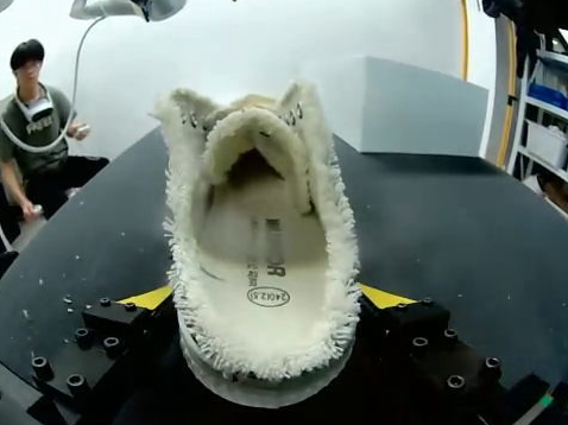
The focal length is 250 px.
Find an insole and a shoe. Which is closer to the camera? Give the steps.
Insole: at (265, 277), depth ≈ 10.9 cm
Shoe: at (262, 217), depth ≈ 14.7 cm
Depths: 10.9 < 14.7
Closer to the camera: insole
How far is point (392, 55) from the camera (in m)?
1.274
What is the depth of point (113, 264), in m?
0.143
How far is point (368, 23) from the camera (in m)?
1.173
